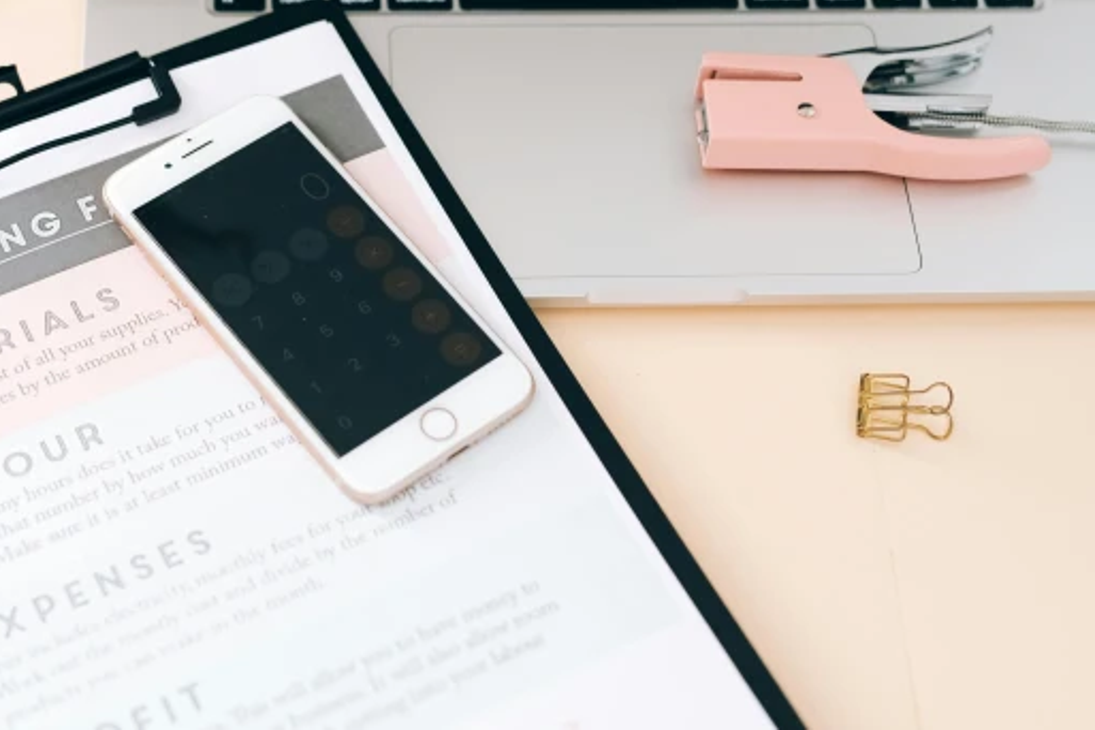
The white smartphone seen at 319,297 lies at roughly 73.4 cm from the camera.
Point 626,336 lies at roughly 75.4 cm from the camera.
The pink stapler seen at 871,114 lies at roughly 76.5 cm from the camera.
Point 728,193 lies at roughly 76.7 cm from the camera.
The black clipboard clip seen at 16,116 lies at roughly 76.3 cm from the camera.
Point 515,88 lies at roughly 78.9 cm from the camera.
